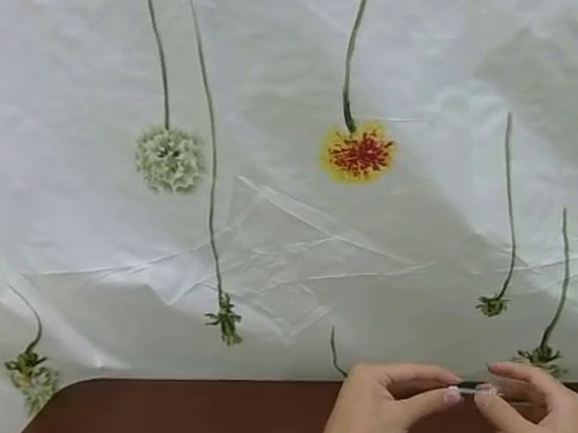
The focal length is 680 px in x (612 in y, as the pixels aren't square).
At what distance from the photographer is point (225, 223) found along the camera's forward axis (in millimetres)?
744

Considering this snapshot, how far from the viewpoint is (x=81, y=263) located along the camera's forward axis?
801mm

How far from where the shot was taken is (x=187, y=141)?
2.357 ft

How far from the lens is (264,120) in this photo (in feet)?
2.184

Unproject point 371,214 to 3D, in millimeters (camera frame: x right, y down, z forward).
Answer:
(83, -2, 679)

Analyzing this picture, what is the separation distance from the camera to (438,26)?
1.995ft

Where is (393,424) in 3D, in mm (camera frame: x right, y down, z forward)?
(79, 178, 500)

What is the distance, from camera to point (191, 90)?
0.686 m

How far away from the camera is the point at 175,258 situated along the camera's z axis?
785mm

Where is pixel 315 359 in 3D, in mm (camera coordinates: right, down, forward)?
(31, 190, 805)

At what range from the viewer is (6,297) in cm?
73.0

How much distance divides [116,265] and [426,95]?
40.1 cm

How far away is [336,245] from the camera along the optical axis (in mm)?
714
